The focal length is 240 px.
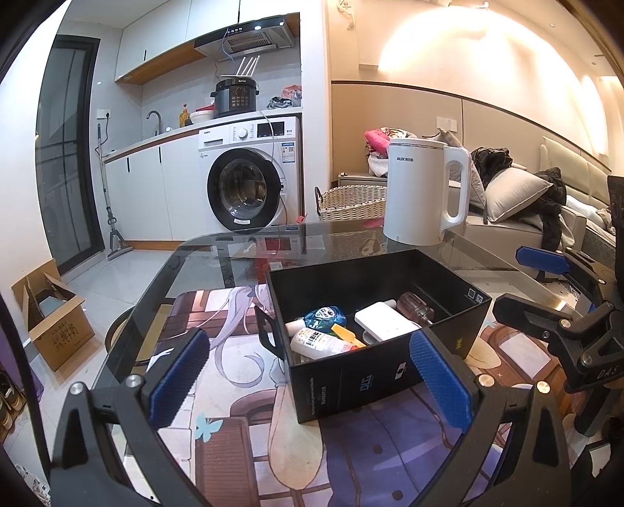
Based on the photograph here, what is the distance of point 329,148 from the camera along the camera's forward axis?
1287mm

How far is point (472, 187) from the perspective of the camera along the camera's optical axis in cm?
103.8

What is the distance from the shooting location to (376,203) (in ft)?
3.146

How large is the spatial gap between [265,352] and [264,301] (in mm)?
92

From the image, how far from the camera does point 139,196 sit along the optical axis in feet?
4.906

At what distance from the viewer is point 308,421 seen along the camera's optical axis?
15.2 cm

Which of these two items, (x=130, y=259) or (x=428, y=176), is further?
(x=130, y=259)

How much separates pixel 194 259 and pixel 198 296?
21.2 cm

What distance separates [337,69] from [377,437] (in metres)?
2.010

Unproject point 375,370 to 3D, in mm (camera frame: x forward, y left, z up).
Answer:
(143, -43, -73)

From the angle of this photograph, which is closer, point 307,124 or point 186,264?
point 186,264

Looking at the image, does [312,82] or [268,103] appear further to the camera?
[268,103]

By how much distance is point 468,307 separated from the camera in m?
0.188

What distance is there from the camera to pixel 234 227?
1.309 m

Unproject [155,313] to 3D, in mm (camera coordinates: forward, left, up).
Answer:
(291, 228, -79)

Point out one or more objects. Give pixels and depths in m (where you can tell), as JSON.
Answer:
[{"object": "orange clip", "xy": [345, 335], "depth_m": 0.190}, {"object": "white flat adapter", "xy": [384, 322], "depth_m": 0.214}, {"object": "white bottle", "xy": [320, 342], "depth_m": 0.184}, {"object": "glass table", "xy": [218, 254]}, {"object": "white electric kettle", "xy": [425, 191], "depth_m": 0.431}, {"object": "brown screwdriver handle", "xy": [417, 308], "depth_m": 0.237}]

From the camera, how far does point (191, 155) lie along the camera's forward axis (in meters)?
1.295

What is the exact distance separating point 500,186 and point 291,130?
1.213 metres
